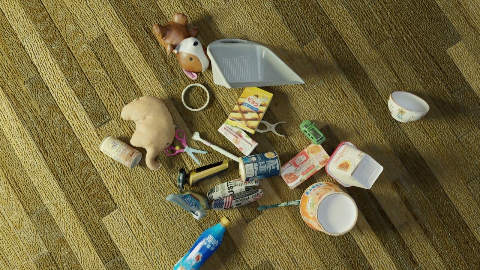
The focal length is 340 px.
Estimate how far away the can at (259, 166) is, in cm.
101.5
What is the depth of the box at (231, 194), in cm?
103.4
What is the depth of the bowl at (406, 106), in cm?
102.4
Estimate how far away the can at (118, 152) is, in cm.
104.7
